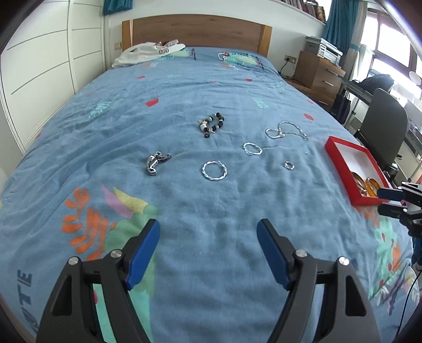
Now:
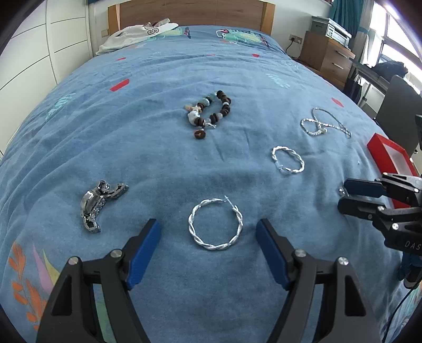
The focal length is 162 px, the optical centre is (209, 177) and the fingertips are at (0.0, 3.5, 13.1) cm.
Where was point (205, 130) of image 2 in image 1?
[209, 134]
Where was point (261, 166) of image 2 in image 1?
[236, 150]
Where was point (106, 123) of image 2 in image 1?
[152, 125]
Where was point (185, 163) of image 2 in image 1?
[200, 147]
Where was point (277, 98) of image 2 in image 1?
[254, 116]
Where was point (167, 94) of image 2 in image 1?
[186, 112]
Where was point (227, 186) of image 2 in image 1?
[219, 157]
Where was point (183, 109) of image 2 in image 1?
[197, 122]
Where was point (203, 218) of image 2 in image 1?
[209, 168]
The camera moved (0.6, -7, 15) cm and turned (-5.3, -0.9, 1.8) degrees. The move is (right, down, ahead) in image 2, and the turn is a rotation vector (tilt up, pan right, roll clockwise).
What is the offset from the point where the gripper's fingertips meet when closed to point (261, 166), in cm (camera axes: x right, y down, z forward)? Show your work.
Same point in image 1: (236, 150)
Lens distortion: small
Corrected for the turn = (236, 150) rotated by (5.3, 0.9, -1.8) degrees = (238, 133)
Disparity in y = 133 - 166 = -33 px
Pixels from centre = 133 - 177 = -44 px
Depth = (focal length * move down - pixels from centre * move ahead) / disparity = (162 * (-7) - (-44) * 15) / (-33) = (-1134 - (-660)) / (-33) = -474 / (-33) = 14.4 cm
Right of the camera: about 4.9 cm
Down from the camera: about -1.0 cm
Offset = (right, down, depth) - fingertips = (4.9, -1.0, 14.4) - (0.0, 3.5, 13.1) = (4.9, -4.5, 1.3) cm
Between the fingers? no
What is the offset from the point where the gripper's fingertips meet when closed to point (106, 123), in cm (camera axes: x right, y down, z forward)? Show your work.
Same point in image 1: (152, 125)
Lens distortion: too large to triangulate
Estimated depth: about 16.4 cm
Right of the camera: about -12.7 cm
Down from the camera: about -6.8 cm
Offset = (right, down, depth) - fingertips = (-12.7, -6.8, 16.4) - (0.0, 3.5, 13.1) = (-12.7, -10.3, 3.3) cm
Between the fingers? no
